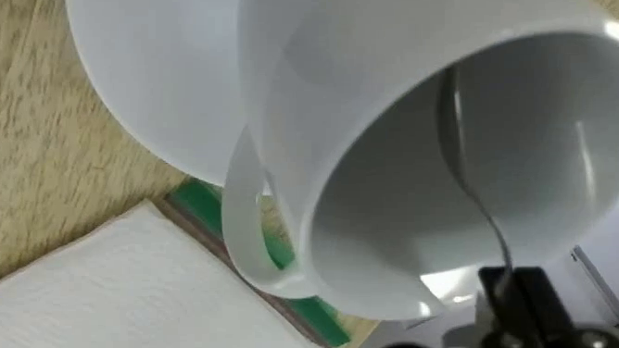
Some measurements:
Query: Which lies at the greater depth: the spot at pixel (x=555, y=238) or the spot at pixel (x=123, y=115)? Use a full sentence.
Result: In terms of distance to the camera, between the spot at pixel (x=555, y=238) and the spot at pixel (x=123, y=115) the larger belongs to the spot at pixel (x=123, y=115).
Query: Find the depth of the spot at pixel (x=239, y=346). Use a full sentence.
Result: The camera is separated from the spot at pixel (x=239, y=346) by 14.0 in.
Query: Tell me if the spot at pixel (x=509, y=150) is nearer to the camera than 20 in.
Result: yes
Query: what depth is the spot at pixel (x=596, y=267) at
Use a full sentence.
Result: The camera sees the spot at pixel (x=596, y=267) at a depth of 43.9 in.
